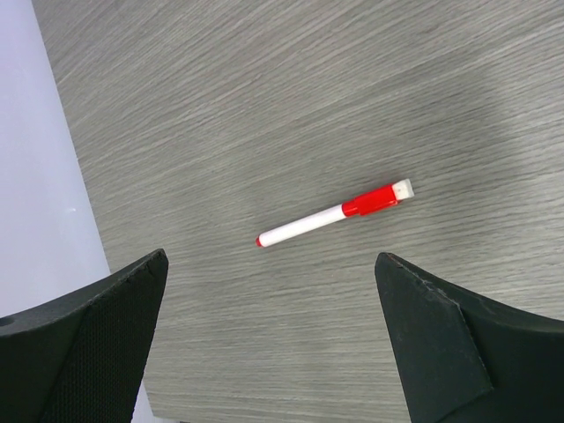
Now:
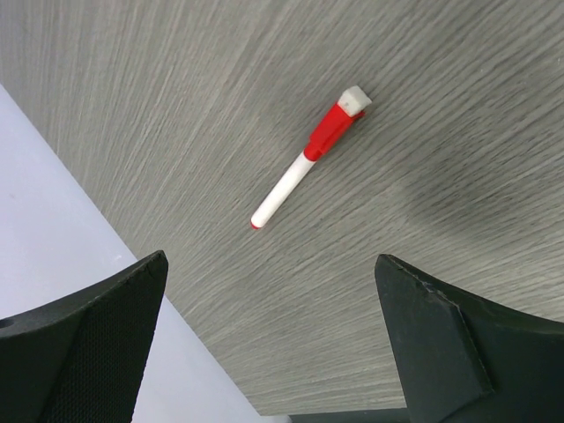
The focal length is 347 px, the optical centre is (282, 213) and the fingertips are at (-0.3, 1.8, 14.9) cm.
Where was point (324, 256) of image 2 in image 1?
[309, 292]
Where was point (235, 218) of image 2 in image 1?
[239, 228]
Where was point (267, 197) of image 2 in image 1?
[285, 225]
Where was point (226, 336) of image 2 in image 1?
[160, 328]
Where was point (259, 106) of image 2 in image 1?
[317, 152]
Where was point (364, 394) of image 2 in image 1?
[282, 420]
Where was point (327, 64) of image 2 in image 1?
[391, 152]
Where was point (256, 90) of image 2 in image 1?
[320, 139]
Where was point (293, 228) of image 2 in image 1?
[292, 259]
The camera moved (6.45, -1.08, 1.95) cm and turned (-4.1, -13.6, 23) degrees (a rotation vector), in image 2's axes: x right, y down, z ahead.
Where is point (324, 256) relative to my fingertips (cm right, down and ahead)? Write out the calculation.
Same point in image 1: (309, 292)
Lens distortion: small
With the camera's turn undone = (309, 292) rotated by (4.1, 13.6, -23) degrees = (418, 236)
Disparity in x = 418 - 324 = 94 px
Pixels from centre = 418 - 282 = 136 px
Depth = (focal length × move right - pixels from centre × move ahead) / disparity = (347 × 6.45 - 136 × 1.95) / 94 = (2238.15 - 265.2) / 94 = 1972.95 / 94 = 21.0 cm
Right of the camera = (x - centre x) × depth / focal length = (324 - 282) × 21.0 / 347 = 2.5 cm
Down from the camera = (y - centre y) × depth / focal length = (256 - 213) × 21.0 / 347 = 2.6 cm
Offset = (right, down, depth) - fingertips = (2.5, 2.6, 21.0) - (-0.3, 1.8, 14.9) = (2.8, 0.8, 6.1) cm
Between the fingers? no
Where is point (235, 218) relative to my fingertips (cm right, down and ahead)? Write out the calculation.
Same point in image 1: (239, 228)
Lens distortion: small
With the camera's turn undone = (239, 228) rotated by (4.1, 13.6, -23) degrees = (324, 203)
Disparity in x = 324 - 235 = 89 px
Pixels from centre = 324 - 282 = 42 px
Depth = (focal length × move right - pixels from centre × move ahead) / disparity = (347 × 6.45 - 42 × 1.95) / 89 = (2238.15 - 81.9) / 89 = 2156.25 / 89 = 24.2 cm
Right of the camera = (x - centre x) × depth / focal length = (235 - 282) × 24.2 / 347 = -3.3 cm
Down from the camera = (y - centre y) × depth / focal length = (218 - 213) × 24.2 / 347 = 0.3 cm
Offset = (right, down, depth) - fingertips = (-3.3, 0.3, 24.2) - (-0.3, 1.8, 14.9) = (-3.0, -1.5, 9.3) cm
Between the fingers? no
